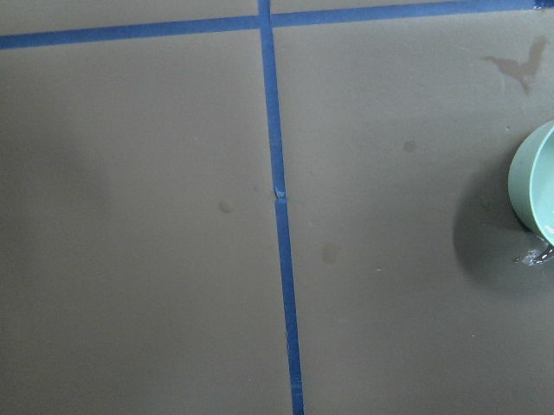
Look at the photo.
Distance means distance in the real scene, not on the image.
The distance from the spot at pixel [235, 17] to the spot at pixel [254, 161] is 115 mm.
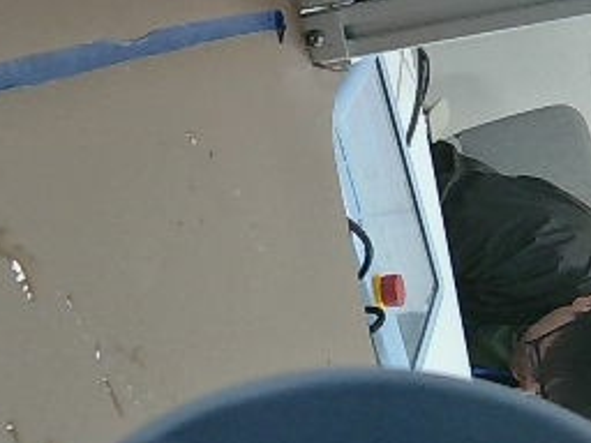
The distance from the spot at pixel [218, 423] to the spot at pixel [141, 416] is 200 mm.
